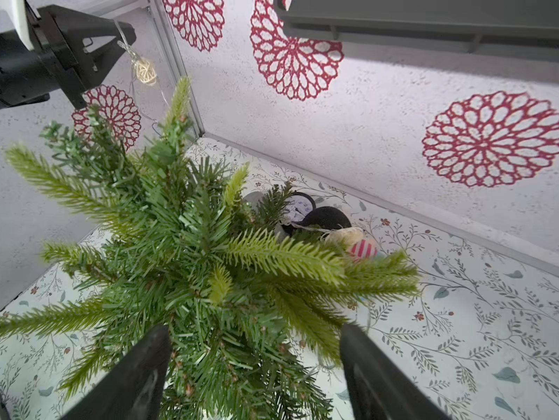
straight-line distance the surface at <193, 205> to the surface at <508, 298> (cm):
54.9
the surface at <11, 46> z distance from camera (cm):
19.9
the surface at <192, 383> range from camera (cm):
19.3
